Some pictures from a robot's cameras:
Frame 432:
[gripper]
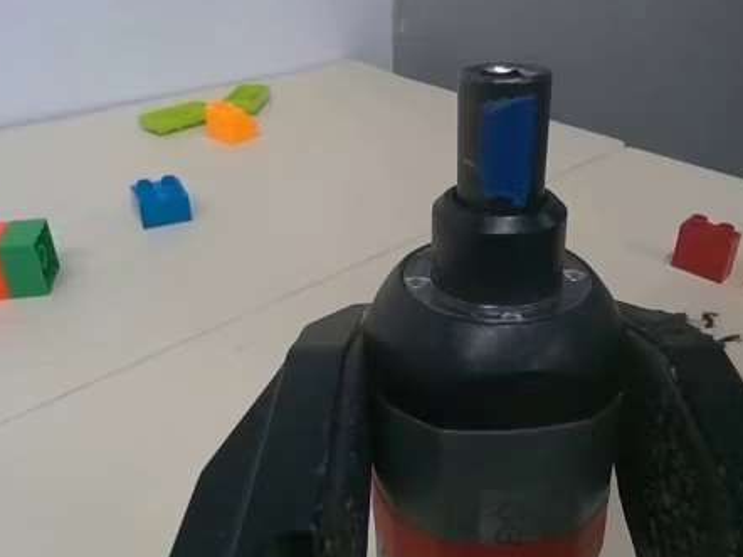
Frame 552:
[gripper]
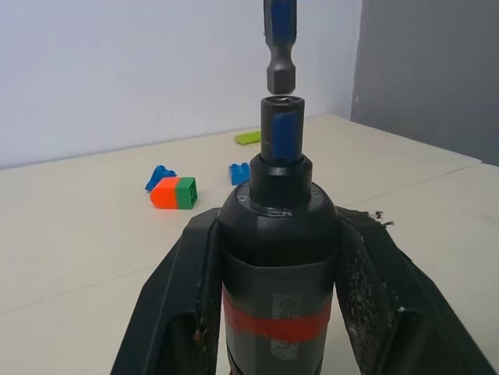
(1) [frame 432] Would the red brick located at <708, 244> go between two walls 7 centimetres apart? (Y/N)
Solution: Y
